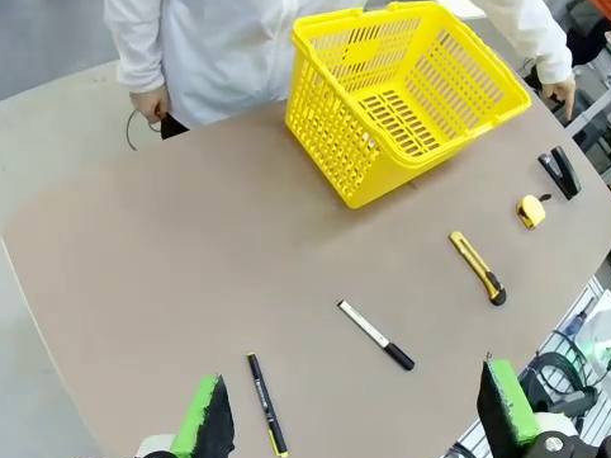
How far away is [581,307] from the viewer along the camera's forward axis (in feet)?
3.166

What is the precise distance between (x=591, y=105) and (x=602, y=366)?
1.896 m

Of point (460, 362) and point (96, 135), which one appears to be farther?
point (96, 135)

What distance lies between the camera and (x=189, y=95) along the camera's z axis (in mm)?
745

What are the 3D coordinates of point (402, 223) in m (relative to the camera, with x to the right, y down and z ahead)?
(0.153, -0.008, 0.716)

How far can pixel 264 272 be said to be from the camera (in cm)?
60.7

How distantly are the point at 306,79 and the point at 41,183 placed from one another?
50.03 inches

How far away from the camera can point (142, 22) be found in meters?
0.600

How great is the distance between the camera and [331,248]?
25.81 inches

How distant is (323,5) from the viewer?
0.654 m

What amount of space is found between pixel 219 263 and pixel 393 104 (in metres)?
0.458

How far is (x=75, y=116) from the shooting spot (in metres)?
1.608

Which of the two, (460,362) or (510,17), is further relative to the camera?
(510,17)

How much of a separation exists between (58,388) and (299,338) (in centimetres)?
102.7

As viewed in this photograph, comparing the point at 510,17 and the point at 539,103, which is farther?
the point at 539,103

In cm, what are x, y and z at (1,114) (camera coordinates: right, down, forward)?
(-120.6, -45.5, 150.8)

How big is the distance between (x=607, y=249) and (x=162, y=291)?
3.020 feet

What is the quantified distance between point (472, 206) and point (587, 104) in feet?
6.584

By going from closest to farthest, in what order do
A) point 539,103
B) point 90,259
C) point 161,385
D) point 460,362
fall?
point 161,385, point 90,259, point 460,362, point 539,103

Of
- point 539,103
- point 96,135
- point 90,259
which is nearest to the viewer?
point 90,259

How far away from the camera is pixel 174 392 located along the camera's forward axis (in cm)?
50.2

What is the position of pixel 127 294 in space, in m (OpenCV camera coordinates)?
(-0.220, 0.081, 0.536)

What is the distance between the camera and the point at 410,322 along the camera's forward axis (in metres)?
0.640
